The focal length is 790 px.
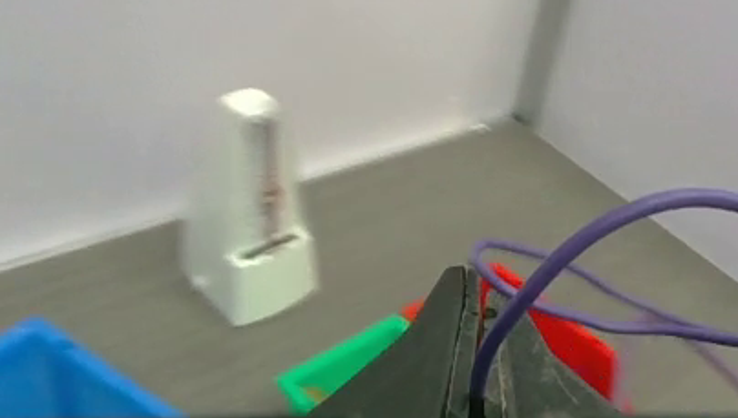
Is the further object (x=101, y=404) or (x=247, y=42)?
(x=247, y=42)

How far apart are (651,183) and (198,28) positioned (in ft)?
1.892

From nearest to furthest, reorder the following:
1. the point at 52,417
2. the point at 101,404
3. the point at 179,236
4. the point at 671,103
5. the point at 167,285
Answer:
the point at 101,404, the point at 52,417, the point at 167,285, the point at 179,236, the point at 671,103

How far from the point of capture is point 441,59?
3.224 feet

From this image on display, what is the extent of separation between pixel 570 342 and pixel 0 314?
0.486 m

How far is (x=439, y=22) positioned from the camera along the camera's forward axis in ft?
3.103

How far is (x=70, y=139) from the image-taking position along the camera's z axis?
2.491ft

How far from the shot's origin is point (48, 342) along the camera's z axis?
0.562 metres

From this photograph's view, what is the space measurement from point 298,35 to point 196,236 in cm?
23.9

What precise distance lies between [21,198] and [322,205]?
0.288 m

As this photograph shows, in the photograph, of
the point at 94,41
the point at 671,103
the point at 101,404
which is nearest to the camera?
the point at 101,404

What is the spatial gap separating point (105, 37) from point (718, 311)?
2.175 ft

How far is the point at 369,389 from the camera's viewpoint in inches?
3.60

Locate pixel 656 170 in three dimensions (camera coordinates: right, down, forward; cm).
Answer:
(36.8, -4.9, 96.6)

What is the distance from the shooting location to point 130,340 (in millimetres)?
712

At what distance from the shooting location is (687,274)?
2.804 feet

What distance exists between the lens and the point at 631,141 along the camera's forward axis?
3.237 ft

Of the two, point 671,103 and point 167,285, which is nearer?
point 167,285

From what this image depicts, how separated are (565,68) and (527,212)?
0.252 m

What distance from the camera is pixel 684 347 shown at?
30.03 inches

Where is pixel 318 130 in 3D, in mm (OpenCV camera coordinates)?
(-53, -90, 927)

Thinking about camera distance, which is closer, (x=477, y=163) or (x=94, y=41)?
(x=94, y=41)

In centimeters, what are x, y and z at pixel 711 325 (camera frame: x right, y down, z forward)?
(36.3, 12.5, 79.2)
